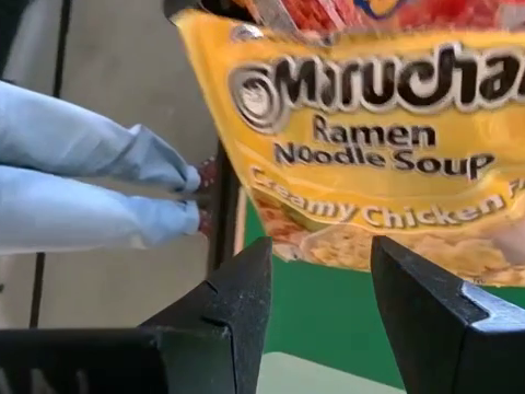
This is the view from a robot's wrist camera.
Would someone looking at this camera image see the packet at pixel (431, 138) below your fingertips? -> no
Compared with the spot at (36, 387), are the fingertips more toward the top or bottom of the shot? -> top
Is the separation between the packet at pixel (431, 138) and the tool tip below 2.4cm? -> no
